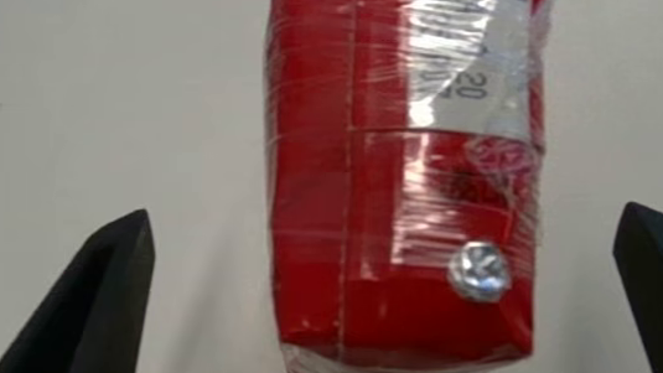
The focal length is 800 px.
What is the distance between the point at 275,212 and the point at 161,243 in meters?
0.10

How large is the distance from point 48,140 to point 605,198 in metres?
0.12

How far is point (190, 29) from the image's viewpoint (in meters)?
0.19

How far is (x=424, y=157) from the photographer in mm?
84

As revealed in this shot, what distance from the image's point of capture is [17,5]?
19.7 cm

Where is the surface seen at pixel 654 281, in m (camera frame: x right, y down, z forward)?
(0.044, 0.013, 0.108)

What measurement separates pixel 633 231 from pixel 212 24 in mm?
113

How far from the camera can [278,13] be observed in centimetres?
9.3

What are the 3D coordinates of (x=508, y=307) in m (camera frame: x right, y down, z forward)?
(0.018, 0.012, 0.081)

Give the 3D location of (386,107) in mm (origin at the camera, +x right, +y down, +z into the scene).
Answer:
(6, -8, 86)

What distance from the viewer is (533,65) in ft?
0.29

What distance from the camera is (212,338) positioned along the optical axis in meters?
0.17

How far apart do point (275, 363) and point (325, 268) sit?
89mm

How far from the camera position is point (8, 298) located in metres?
0.17

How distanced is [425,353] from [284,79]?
3.4 cm

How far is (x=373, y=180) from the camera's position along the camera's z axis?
0.08 metres

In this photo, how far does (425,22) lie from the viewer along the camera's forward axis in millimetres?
89
